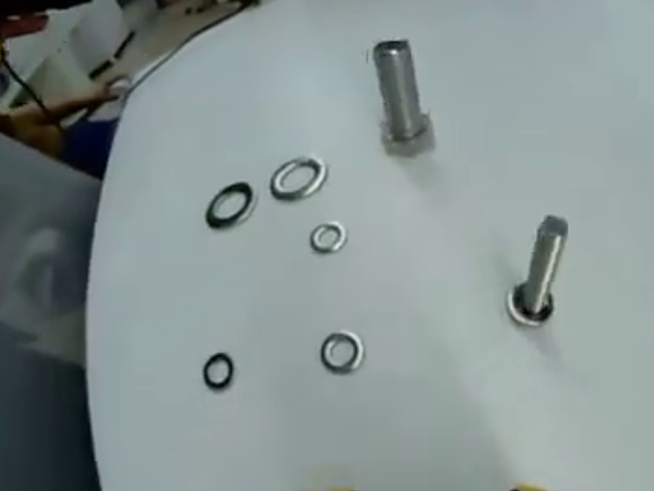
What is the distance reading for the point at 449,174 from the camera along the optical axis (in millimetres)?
204

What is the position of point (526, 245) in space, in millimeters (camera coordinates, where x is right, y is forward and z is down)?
(91, 166, -2)

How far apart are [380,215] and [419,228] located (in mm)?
22

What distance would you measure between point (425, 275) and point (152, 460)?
16.2 centimetres

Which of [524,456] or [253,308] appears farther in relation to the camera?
[253,308]

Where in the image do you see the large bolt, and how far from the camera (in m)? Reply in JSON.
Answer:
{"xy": [398, 92], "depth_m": 0.192}

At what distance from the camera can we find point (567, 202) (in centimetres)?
17.3

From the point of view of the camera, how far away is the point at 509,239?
0.560 ft

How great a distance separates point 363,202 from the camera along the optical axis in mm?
209

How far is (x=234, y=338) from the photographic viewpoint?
0.186 m

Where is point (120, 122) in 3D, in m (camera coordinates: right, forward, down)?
(-0.243, 0.400, -0.149)

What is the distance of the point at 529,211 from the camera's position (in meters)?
0.176

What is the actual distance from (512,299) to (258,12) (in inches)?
19.87

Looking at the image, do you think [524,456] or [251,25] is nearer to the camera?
[524,456]

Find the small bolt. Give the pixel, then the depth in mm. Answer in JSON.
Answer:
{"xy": [539, 271], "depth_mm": 120}

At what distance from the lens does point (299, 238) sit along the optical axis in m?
0.208

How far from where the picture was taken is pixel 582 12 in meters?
0.296

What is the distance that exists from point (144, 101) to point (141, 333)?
0.311 metres
